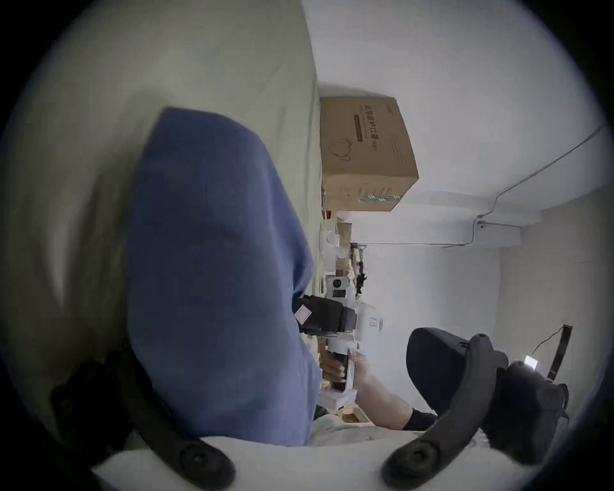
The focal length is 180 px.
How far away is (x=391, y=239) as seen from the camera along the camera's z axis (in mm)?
3035

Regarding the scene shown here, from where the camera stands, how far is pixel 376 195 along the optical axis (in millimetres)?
986

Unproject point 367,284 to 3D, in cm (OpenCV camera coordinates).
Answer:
(110.9, 69.4, 318.4)

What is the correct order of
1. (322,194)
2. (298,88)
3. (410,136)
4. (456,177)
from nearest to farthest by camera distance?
1. (298,88)
2. (322,194)
3. (410,136)
4. (456,177)

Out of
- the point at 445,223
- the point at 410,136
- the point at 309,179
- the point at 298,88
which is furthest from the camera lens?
the point at 445,223

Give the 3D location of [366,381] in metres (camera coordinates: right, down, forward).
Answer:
(0.117, 0.266, 0.282)

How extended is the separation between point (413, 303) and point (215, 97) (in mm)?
3797

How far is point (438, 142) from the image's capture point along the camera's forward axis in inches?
43.70

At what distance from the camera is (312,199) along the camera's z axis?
0.467m

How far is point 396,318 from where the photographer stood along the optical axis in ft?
9.873

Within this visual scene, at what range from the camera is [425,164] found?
4.844 ft

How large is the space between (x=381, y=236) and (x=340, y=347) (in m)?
3.085

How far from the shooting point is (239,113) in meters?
0.094

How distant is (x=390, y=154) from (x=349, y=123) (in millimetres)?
288

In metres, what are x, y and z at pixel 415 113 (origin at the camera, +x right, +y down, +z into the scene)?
(0.754, -0.927, 0.889)

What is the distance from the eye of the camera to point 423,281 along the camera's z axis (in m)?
3.043

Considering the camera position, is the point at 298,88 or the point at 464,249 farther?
the point at 464,249

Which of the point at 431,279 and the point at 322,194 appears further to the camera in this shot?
the point at 431,279

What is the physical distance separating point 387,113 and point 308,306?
1136 millimetres

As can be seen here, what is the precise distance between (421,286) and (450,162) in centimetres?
247.4

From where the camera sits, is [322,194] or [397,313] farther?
[397,313]

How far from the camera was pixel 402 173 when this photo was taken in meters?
0.755

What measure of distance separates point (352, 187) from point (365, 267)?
257.3 centimetres
